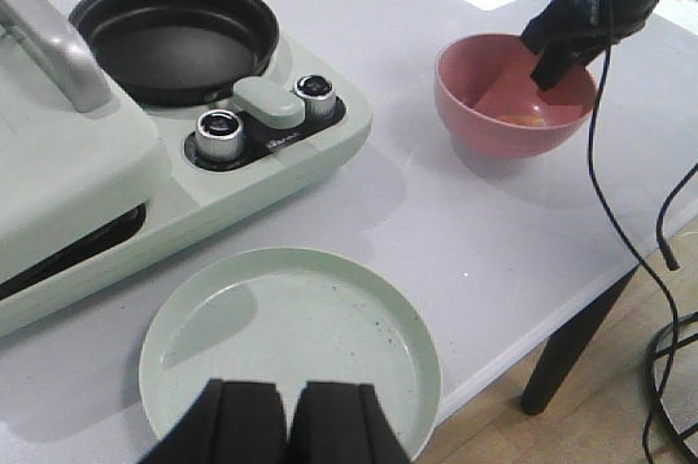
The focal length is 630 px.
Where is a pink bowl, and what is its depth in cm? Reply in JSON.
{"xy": [493, 123], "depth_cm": 48.9}
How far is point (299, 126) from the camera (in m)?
0.466
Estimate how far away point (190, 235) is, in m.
0.425
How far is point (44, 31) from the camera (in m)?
0.357
